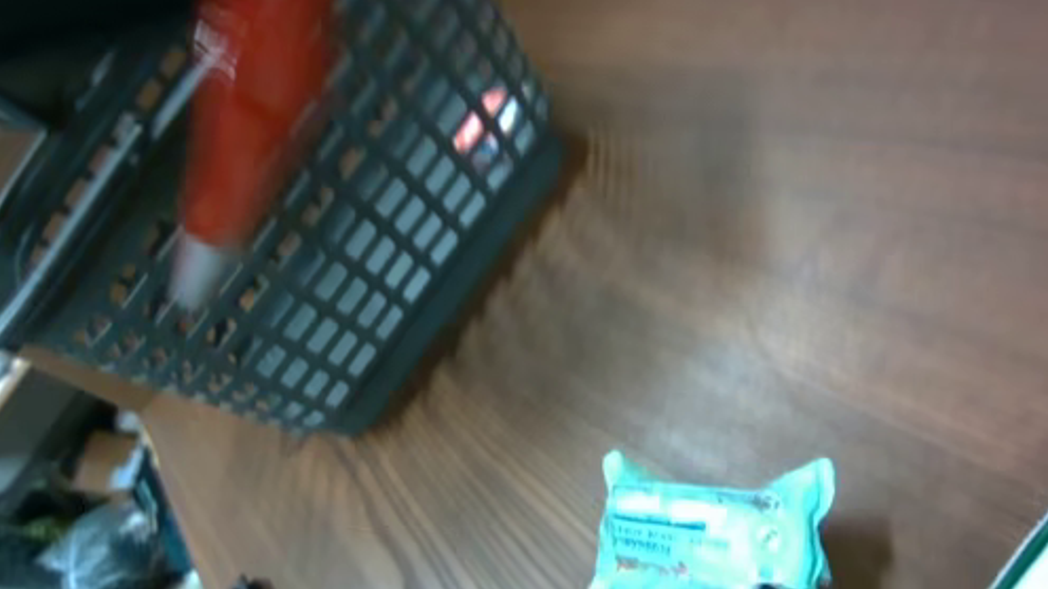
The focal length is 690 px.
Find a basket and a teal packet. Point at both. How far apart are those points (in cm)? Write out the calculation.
Basket: pixel (429, 165), depth ≈ 49.3 cm
Teal packet: pixel (698, 543), depth ≈ 31.8 cm
Offset across the image ≈ 26.1 cm
Depth offset = 49.3 − 31.8 = 17.5 cm
Distance = √(offset across the image² + depth offset²) = √(26.1² + 17.5²) = 31.4 cm
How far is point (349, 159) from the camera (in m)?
0.454
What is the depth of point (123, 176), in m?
0.371
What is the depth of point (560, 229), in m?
0.535
